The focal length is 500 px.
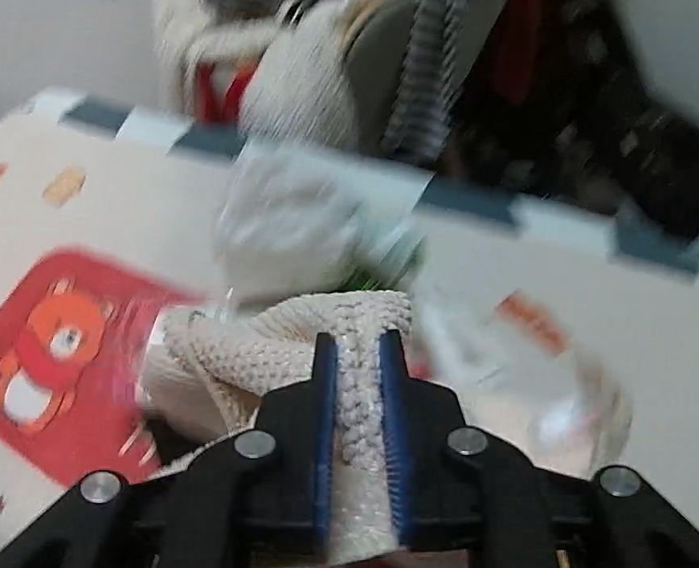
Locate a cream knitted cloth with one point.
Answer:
(360,395)

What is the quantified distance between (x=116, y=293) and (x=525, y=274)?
32.8 centimetres

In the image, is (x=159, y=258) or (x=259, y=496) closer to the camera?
(x=259, y=496)

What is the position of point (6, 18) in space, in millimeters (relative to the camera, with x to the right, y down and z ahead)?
(-716, -521, 725)

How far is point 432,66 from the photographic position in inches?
22.68

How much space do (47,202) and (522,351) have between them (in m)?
0.459

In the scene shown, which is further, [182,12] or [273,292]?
[182,12]

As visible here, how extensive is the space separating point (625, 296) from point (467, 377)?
176 millimetres

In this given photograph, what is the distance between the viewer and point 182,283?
0.377 m

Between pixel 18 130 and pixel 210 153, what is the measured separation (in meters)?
0.286

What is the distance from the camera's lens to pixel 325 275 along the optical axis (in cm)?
32.5

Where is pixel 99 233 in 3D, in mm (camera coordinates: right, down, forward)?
(-228, -41, 408)

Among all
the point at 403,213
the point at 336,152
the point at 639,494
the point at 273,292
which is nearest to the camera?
the point at 639,494

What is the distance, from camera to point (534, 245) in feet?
1.306

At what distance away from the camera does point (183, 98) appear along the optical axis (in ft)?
2.559

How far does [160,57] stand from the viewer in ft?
2.565

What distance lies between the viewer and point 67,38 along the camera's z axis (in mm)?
831

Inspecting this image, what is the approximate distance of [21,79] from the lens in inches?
33.08
